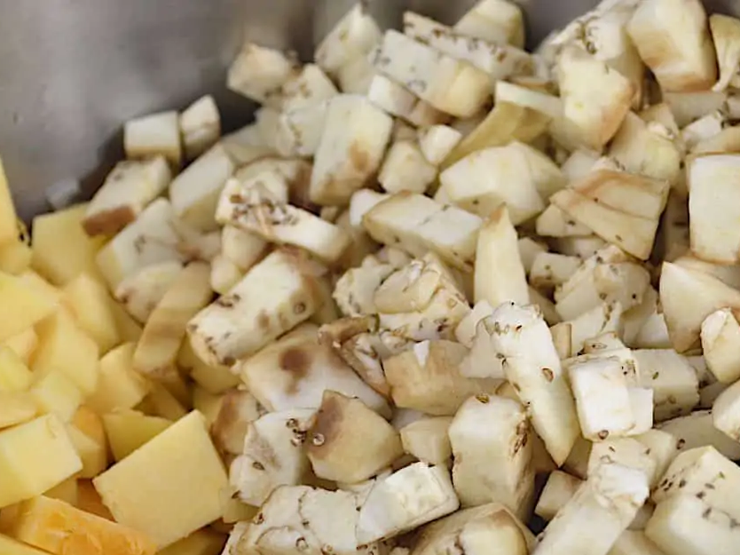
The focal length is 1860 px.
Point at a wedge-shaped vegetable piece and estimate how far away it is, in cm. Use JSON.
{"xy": [567, 553], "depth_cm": 35.5}
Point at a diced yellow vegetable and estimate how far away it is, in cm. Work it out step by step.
Position in the image: (167, 483)
Edges: (118, 520), (214, 447)
Apparent size = √((214 − 118)² + (520 − 447)²) = 121 px
Physical size ≈ 2.8 cm
Distance = focal length × physical size ÷ apparent size = 1860 × 2.8 ÷ 121 = 43.0 cm
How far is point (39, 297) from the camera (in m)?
0.456
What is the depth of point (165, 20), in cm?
49.1
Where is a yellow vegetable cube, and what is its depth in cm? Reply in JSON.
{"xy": [80, 535], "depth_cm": 40.9}
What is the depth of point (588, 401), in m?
0.373
